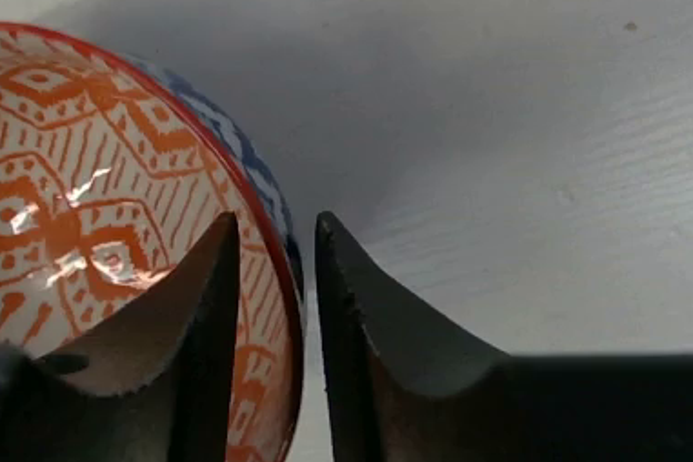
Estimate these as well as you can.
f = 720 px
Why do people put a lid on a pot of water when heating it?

A lid traps heat and steam, so the water boils sooner.

How far is the orange patterned bowl near column 17, row 210 beyond where the jaws currently end, along the gripper axis? Say it as you would aloud.

two centimetres

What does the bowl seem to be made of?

It looks like glazed ceramic.

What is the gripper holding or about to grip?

Its two fingers are on either side of the bowl's rim, but it's unclear whether they are touching it.

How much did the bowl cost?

The photo doesn't show the bowl's price, so I can't tell.

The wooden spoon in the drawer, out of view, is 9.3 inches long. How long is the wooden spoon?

9.3 inches

Does the ray from the fingers go within 3 centimetres of the orange patterned bowl near column 17, row 210? Write 1 for yes and 0 for no.

0

